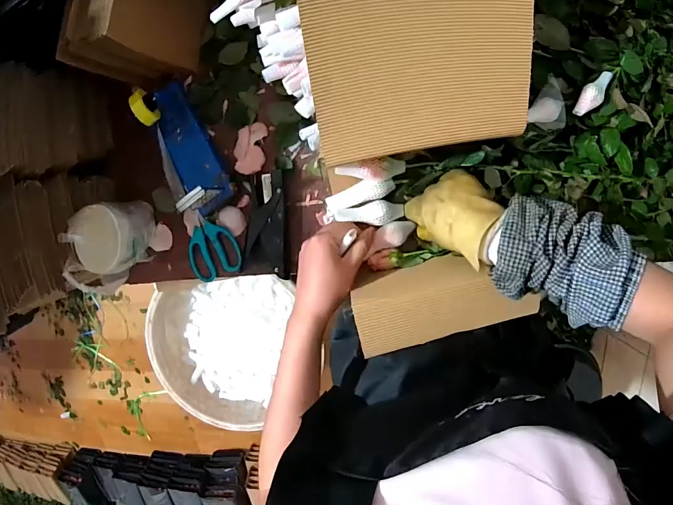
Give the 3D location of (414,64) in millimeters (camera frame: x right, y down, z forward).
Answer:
(62, -172, 324)

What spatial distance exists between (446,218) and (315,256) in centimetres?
15.0

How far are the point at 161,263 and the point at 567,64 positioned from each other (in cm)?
65.5

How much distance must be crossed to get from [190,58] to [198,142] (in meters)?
0.14

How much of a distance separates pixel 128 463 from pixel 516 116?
6.648ft

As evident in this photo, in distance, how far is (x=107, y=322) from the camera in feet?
5.09

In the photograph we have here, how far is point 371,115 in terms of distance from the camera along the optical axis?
356 mm

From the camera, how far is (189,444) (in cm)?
165.2

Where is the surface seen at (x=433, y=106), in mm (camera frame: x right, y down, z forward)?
(87, -143, 354)

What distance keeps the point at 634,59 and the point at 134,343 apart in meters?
1.89

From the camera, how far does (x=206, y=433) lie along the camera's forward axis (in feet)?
5.34

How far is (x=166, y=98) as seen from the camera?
52.3 cm

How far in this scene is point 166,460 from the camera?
5.195 ft

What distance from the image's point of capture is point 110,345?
156.0cm

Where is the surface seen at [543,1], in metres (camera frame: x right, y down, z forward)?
(0.207, -0.291, 0.331)

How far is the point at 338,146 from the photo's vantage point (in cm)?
37.5

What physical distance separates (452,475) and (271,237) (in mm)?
420

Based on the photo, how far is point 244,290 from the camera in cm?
124.9
